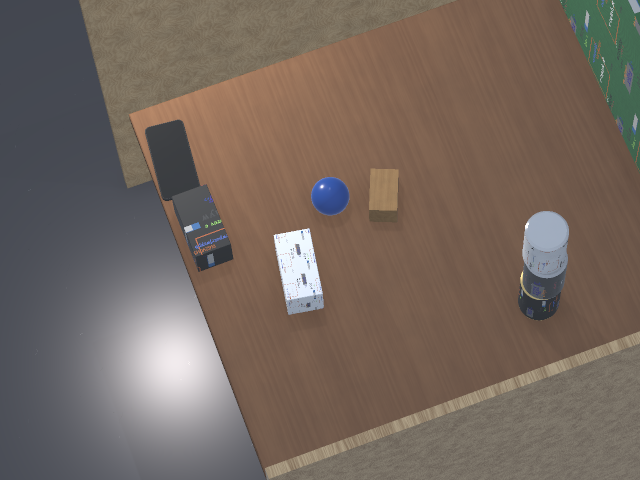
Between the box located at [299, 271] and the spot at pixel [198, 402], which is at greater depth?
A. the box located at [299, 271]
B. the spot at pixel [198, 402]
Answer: B. the spot at pixel [198, 402]
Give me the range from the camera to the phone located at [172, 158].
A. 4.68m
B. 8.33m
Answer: A. 4.68m
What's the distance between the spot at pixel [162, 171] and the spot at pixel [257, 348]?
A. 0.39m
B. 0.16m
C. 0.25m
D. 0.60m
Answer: A. 0.39m
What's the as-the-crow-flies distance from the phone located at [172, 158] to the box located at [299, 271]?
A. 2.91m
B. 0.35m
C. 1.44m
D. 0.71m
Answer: B. 0.35m
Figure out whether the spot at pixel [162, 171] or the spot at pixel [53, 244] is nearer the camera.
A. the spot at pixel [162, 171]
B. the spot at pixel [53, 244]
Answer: A. the spot at pixel [162, 171]
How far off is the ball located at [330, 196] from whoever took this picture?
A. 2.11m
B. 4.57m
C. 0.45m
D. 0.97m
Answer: B. 4.57m
